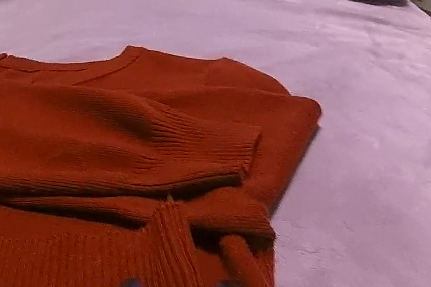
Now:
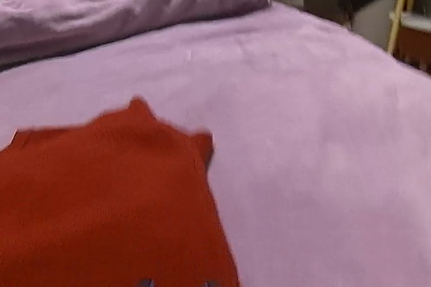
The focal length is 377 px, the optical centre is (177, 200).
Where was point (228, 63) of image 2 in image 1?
[354, 47]
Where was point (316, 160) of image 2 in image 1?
[414, 179]
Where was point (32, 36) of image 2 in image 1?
out of view
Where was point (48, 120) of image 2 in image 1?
[161, 44]
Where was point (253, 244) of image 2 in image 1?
[332, 242]
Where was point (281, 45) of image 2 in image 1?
[409, 48]
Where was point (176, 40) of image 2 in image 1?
[308, 5]
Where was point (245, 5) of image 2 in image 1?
out of view
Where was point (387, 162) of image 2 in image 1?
out of view
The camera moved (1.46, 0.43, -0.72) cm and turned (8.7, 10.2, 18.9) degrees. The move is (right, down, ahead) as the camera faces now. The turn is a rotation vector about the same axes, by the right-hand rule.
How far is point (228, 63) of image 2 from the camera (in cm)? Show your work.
In image 1: (354, 47)
Lens distortion: too large to triangulate
Estimated depth ~ 44.5 cm
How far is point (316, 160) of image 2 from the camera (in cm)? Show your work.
In image 1: (414, 179)
Lens distortion: too large to triangulate
Estimated depth ~ 25.4 cm
